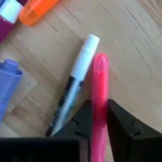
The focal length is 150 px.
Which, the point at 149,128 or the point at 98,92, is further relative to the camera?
the point at 98,92

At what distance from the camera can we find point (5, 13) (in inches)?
3.10

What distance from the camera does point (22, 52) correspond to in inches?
3.46

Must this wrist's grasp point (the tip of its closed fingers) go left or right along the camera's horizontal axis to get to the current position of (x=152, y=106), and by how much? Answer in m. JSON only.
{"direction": "right", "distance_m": 0.034}

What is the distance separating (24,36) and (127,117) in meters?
0.074

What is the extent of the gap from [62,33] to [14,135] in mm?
75

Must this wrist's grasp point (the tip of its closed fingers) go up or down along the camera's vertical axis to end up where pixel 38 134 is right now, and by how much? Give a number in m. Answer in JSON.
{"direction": "down", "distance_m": 0.018}

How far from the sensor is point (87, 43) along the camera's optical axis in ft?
0.273

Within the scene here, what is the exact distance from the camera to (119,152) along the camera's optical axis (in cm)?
7.4

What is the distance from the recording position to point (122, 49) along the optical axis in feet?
0.287

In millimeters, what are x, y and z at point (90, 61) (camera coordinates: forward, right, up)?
(86, 6, 11)

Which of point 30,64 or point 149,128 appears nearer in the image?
point 149,128

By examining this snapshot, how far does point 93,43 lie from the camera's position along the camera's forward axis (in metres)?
0.083

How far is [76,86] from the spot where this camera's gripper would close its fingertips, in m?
0.031

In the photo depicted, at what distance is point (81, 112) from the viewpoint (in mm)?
82

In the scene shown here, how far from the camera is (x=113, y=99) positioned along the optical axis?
0.095m

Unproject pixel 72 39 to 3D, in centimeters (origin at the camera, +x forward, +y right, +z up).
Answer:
(8.6, -0.5, 2.4)

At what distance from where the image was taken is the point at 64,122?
96 mm

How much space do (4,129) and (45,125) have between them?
28 mm

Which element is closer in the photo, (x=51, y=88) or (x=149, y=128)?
(x=149, y=128)

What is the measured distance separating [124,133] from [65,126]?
0.090 ft

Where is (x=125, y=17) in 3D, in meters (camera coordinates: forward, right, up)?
(0.083, 0.026, 0.037)

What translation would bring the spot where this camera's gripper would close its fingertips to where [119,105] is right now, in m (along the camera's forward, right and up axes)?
(-0.012, 0.011, 0.003)

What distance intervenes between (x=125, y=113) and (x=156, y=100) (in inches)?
1.21

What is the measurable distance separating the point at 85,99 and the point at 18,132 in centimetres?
5.2
